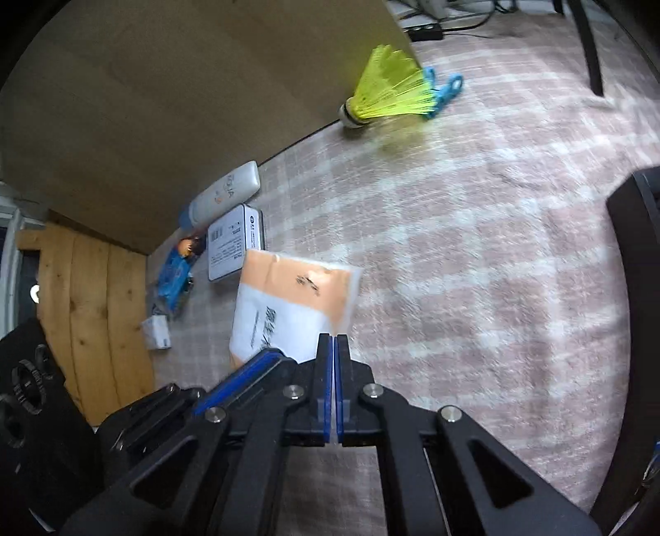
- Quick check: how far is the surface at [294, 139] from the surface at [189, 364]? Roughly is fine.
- 34 centimetres.
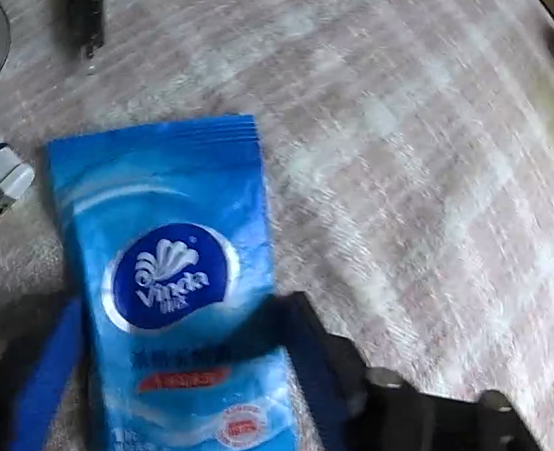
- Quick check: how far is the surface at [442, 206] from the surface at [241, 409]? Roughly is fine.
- 11 centimetres.
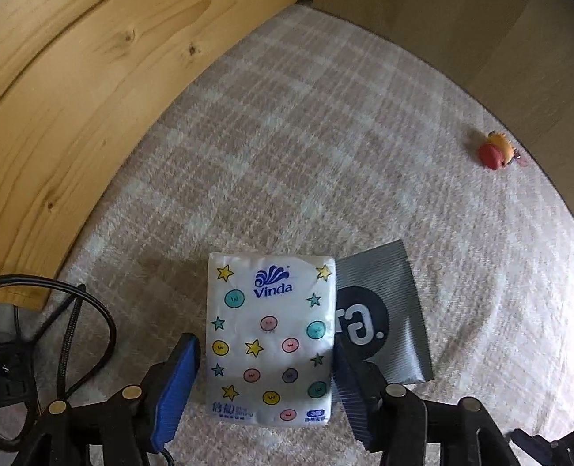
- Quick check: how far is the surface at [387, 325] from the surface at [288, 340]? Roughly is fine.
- 5 centimetres.
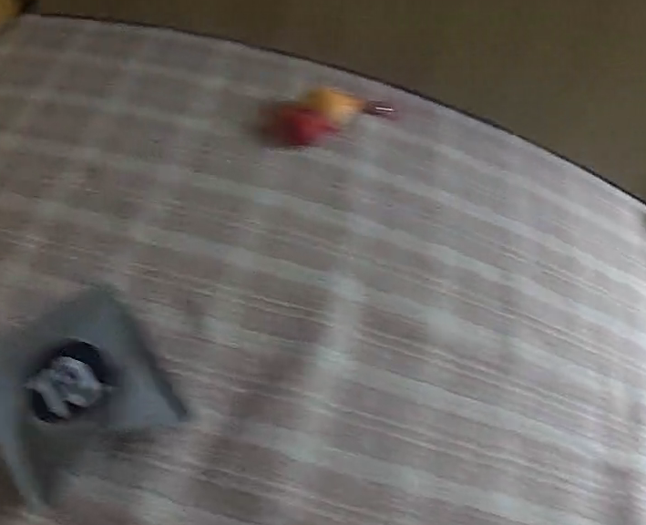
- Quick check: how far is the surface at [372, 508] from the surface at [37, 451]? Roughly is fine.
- 12 centimetres.
